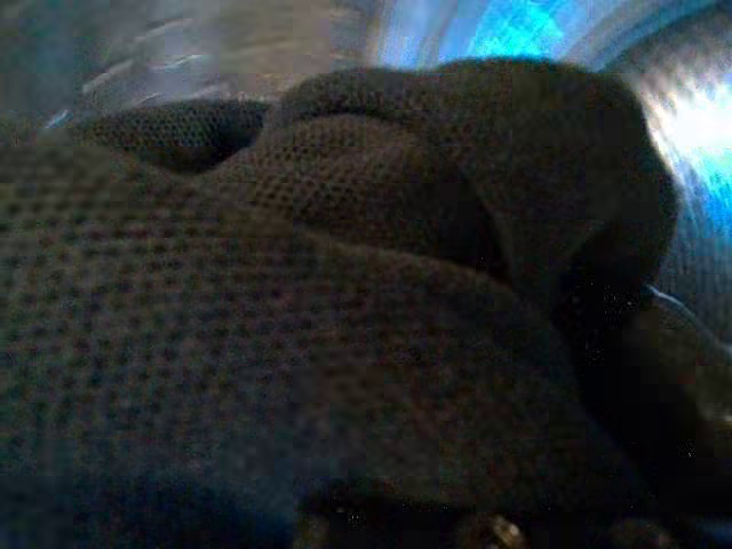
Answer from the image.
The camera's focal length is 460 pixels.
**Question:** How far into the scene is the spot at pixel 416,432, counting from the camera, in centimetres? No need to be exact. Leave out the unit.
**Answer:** 5

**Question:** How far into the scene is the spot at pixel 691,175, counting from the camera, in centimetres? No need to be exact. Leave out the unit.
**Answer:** 33

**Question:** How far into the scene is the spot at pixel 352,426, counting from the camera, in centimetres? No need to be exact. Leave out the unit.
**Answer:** 5

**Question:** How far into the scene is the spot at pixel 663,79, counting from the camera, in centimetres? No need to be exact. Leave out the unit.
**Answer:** 33

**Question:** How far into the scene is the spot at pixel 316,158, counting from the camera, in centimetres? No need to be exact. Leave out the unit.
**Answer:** 6

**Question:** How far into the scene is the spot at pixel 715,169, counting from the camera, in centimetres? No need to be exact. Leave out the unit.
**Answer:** 32

